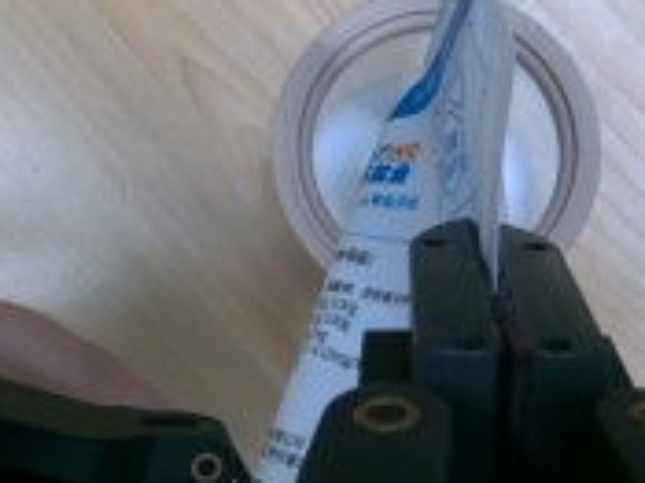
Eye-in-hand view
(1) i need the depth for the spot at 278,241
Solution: Somewhere near 0.284m.
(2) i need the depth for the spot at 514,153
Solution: Somewhere near 0.198m.
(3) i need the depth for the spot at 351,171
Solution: Somewhere near 0.199m.
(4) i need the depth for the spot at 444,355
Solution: Somewhere near 0.081m.
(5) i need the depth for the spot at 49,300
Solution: Somewhere near 0.287m.
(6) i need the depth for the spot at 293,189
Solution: Somewhere near 0.191m.
